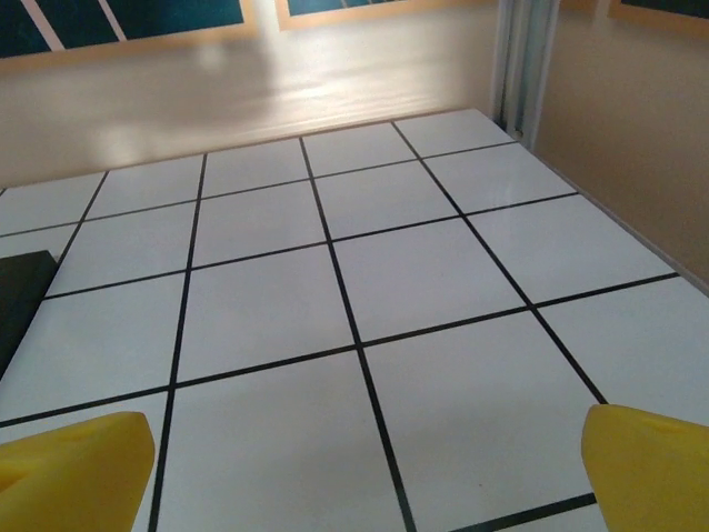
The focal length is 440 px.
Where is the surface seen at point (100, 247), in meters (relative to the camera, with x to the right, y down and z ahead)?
(-0.195, -0.015, 0.336)

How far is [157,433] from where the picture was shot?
0.205 meters

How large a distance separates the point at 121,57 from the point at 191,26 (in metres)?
0.070

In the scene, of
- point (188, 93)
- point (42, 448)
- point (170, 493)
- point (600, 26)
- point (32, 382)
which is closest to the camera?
point (42, 448)

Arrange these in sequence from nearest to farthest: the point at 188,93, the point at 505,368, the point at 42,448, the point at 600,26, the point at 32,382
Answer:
the point at 42,448, the point at 505,368, the point at 32,382, the point at 600,26, the point at 188,93

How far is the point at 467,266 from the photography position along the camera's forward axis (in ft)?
0.917

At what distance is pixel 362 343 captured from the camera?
0.237m

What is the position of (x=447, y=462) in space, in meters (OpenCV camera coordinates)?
(0.039, 0.082, 0.182)

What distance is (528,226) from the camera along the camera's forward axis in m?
0.306

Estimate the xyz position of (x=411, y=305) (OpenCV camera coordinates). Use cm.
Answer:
(3.3, 2.3, 25.5)

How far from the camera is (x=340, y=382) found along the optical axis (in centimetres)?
21.9

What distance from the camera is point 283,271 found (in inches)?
11.48

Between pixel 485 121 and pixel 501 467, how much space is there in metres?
0.368

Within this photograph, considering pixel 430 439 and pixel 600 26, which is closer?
pixel 430 439

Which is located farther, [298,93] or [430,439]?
[298,93]

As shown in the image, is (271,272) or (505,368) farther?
(271,272)

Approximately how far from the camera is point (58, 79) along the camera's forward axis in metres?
0.395

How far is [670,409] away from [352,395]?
142mm

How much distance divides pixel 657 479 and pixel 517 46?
466mm

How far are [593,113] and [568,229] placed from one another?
0.152m

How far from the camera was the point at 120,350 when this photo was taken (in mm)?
249

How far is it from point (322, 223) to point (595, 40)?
28.2 cm

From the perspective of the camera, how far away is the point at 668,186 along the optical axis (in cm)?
31.6
